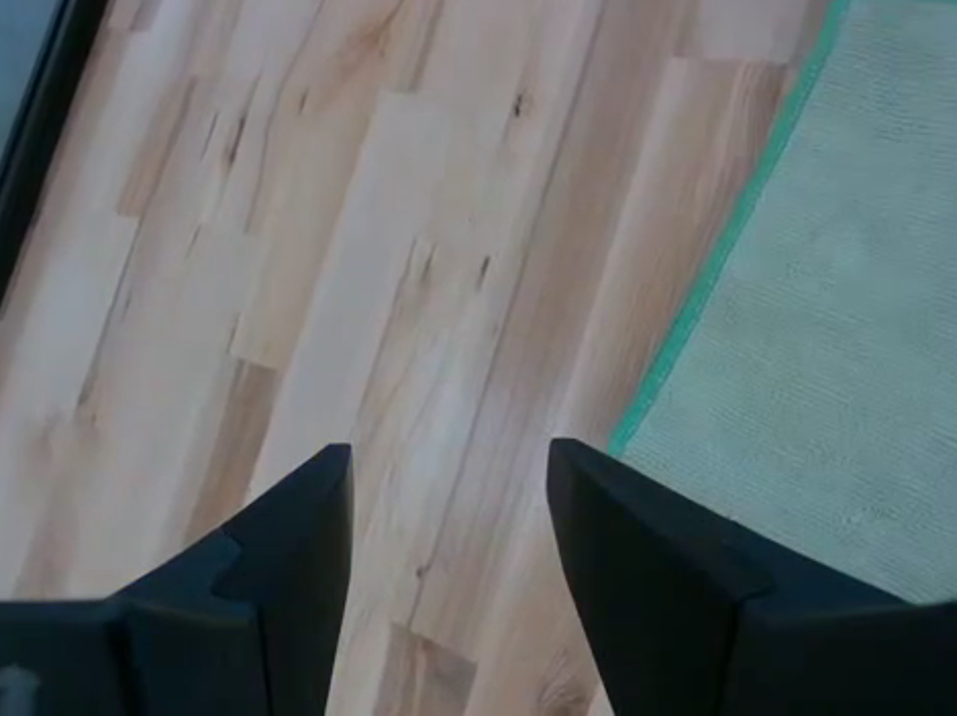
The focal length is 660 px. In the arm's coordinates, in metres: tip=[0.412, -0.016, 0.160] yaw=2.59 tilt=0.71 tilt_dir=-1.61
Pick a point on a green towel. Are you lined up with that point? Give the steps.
Green towel: pixel (831, 417)
Spot straight below the gripper: (578, 502)
Error right in the image: about 0.088 m
Error up in the image: about 0.026 m
Image right, in the arm's axes = (cos(yaw), sin(yaw)) = (cos(2.59), sin(2.59)) = (-0.852, 0.524)
Image up, in the arm's axes = (-sin(yaw), cos(yaw)) = (-0.524, -0.852)
Move = error right * image right + error up * image up = 0.088 * (-0.852, 0.524) + 0.026 * (-0.524, -0.852) = (-0.089, 0.024) m
New position = tip + move = (0.412, -0.016) + (-0.089, 0.024) = (0.323, 0.008) m
Length of the move = sqrt((-0.089)^2 + 0.024^2) = 0.092 m
Lined up (within 0.02 m)? 0.092 >= 0.02, so no
